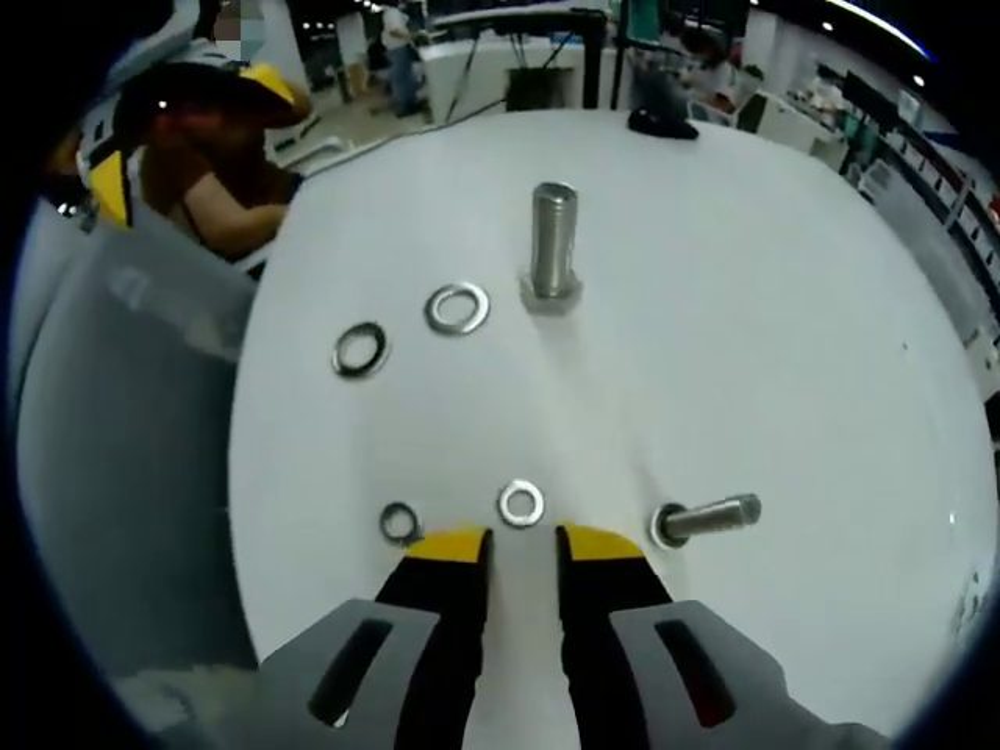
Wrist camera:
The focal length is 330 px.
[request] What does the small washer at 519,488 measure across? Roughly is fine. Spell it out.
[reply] Two centimetres
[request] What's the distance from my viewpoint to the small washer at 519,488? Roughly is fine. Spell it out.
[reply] Thirteen centimetres
